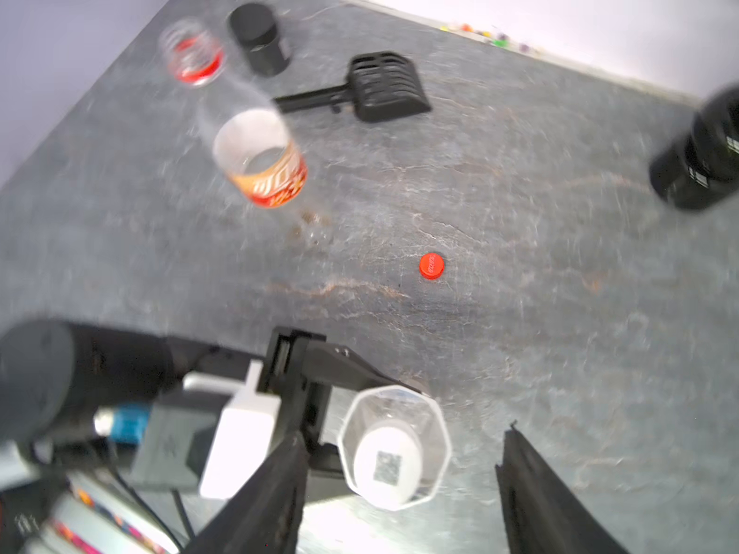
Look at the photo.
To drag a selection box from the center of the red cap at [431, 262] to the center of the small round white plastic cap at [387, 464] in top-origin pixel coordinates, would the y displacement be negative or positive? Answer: positive
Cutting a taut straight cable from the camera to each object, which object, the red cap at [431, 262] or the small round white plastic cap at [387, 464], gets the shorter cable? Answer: the small round white plastic cap
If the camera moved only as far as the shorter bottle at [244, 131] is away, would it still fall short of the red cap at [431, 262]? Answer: yes
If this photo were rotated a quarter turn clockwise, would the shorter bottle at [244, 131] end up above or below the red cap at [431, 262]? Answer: above
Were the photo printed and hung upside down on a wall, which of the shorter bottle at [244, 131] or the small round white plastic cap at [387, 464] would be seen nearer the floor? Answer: the shorter bottle
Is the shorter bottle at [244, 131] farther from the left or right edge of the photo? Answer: right
